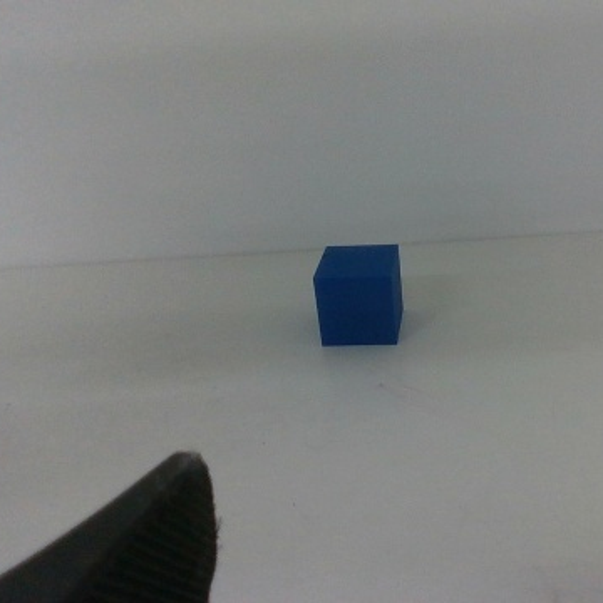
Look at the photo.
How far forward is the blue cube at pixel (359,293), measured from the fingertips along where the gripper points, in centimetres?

about 34.8 cm

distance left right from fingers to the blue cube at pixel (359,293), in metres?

left: 0.034 m

